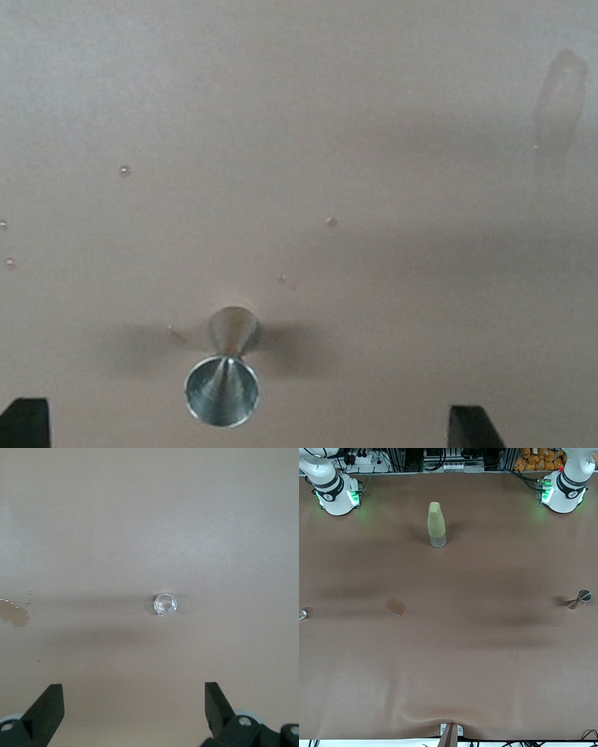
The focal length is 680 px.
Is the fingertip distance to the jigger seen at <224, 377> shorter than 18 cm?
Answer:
no
